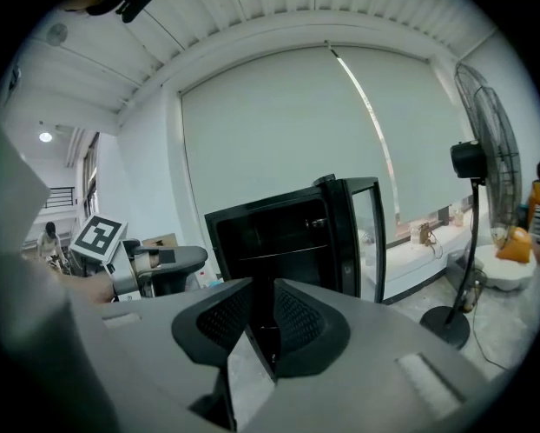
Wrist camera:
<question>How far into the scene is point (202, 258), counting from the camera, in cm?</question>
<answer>I'd estimate 18.6 cm.</answer>
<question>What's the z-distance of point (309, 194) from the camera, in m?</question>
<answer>Close to 0.313 m.</answer>
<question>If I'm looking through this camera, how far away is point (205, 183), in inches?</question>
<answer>Estimated at 41.8 in.</answer>
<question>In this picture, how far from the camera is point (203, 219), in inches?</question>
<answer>I'd estimate 43.4 in.</answer>
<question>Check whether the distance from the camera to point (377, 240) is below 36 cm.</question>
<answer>No</answer>
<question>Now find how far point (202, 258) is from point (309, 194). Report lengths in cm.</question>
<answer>approx 26.7 cm</answer>
